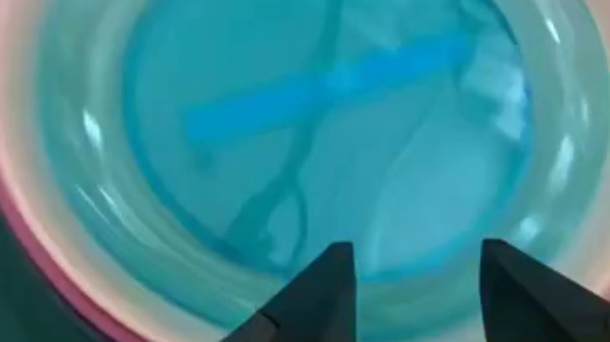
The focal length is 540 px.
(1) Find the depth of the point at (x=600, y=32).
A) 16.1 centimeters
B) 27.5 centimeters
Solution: A)
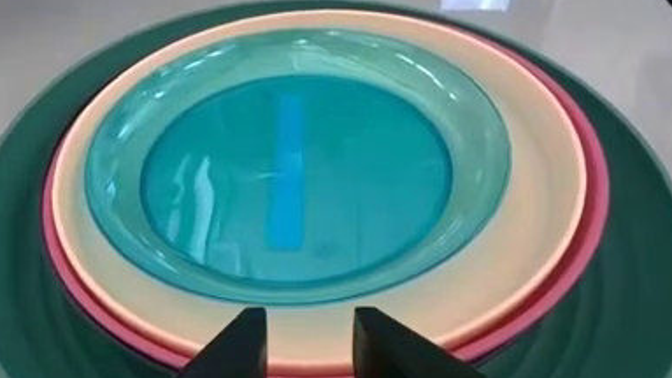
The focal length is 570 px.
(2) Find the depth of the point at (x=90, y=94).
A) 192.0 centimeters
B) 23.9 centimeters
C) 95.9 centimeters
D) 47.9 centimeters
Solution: B)
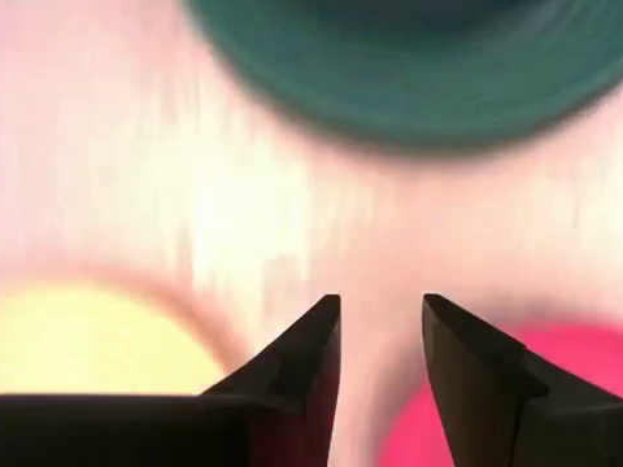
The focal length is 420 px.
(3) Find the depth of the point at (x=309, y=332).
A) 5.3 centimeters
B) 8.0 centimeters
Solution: B)
